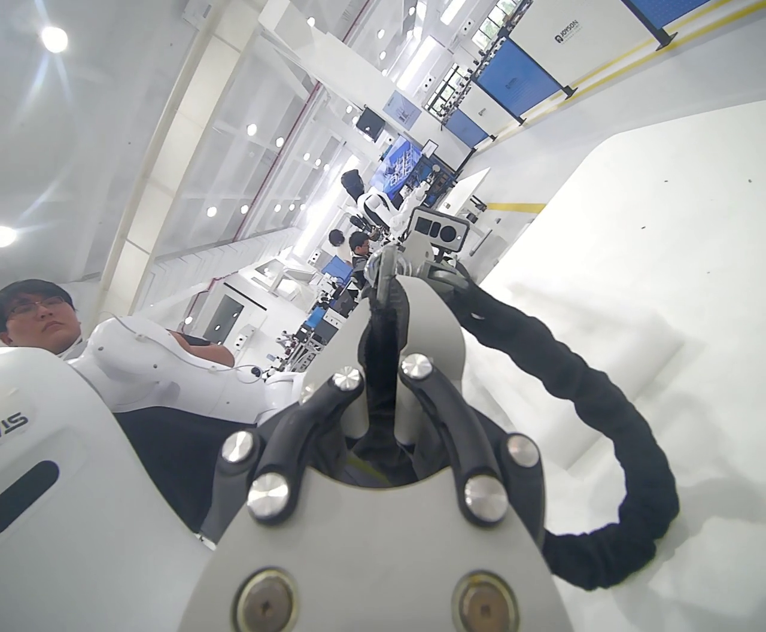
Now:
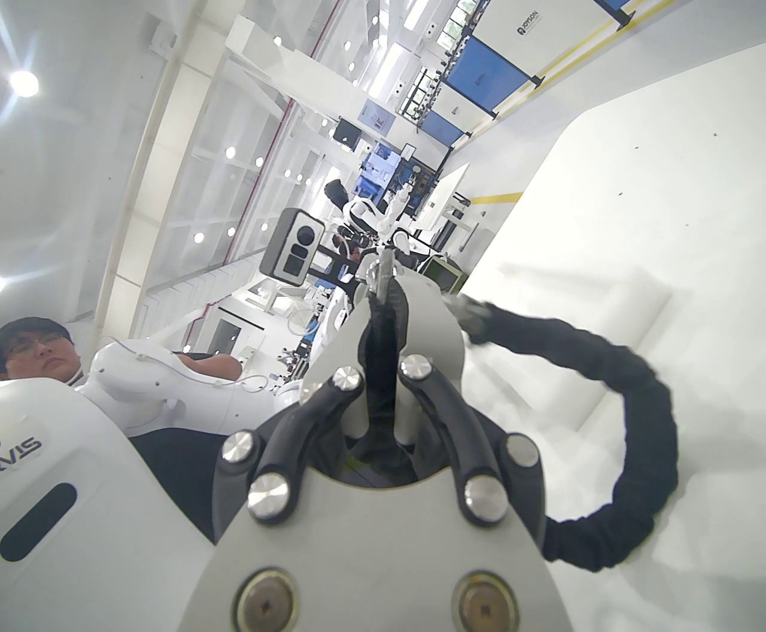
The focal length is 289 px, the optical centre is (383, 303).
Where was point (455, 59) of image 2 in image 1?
[488, 59]
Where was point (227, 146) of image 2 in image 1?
[249, 123]
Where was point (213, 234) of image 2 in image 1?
[226, 209]
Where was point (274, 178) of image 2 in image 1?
[292, 160]
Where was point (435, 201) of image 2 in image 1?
[451, 202]
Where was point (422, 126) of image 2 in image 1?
[446, 124]
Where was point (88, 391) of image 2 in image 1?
[81, 365]
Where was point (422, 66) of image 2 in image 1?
[454, 63]
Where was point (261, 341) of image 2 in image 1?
[262, 321]
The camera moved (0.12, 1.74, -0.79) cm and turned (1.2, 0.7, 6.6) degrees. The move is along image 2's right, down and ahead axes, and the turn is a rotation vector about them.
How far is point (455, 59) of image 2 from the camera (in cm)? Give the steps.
In image 1: (488, 59)
Lens distortion: too large to triangulate
Depth ≈ 377.3 cm
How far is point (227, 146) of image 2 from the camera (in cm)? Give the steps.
In image 1: (249, 123)
Lens distortion: small
With the camera's turn undone = (249, 123) rotated by (-1.2, -0.7, -6.6) degrees = (227, 147)
Disparity in y = 147 - 146 = 1 px, too small to triangulate
Depth ≈ 477.4 cm
